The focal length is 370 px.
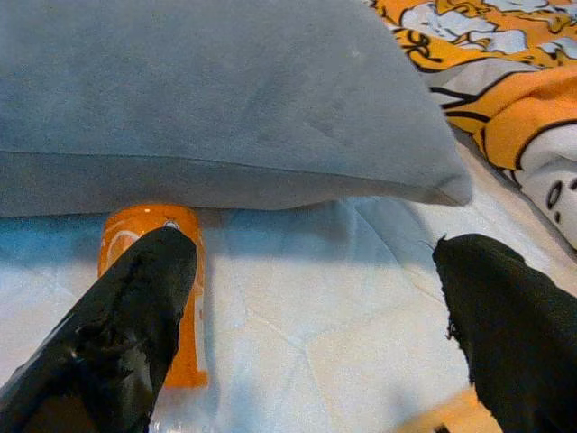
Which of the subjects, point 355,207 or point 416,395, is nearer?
point 416,395

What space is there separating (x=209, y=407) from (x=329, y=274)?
0.336ft

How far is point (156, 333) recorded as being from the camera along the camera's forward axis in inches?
2.83

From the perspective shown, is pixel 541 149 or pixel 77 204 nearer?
pixel 77 204

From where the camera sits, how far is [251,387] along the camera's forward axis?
187 mm

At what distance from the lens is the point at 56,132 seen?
0.470 ft

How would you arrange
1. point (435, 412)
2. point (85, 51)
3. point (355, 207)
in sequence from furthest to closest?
point (355, 207) → point (435, 412) → point (85, 51)

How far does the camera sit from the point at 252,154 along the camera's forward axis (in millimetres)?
164

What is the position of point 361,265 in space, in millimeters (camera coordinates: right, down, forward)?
(49, 36, 244)

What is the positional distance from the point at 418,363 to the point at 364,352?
3.2cm

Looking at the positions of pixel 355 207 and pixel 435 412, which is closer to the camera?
pixel 435 412

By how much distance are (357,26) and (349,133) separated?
0.055 metres

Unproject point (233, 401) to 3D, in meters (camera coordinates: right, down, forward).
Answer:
(-0.028, 0.094, 0.181)

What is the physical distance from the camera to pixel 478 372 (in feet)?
0.268

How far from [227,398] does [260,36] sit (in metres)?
0.172

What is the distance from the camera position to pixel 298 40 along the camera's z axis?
16.5 cm

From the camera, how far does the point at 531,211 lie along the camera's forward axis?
11.97 inches

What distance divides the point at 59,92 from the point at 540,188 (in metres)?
0.332

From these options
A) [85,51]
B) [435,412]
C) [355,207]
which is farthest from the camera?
[355,207]

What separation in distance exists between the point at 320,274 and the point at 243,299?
0.169 feet

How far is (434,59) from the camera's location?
35.5cm

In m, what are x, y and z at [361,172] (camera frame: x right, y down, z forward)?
(0.036, -0.019, 0.181)

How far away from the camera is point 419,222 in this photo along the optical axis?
0.899 ft
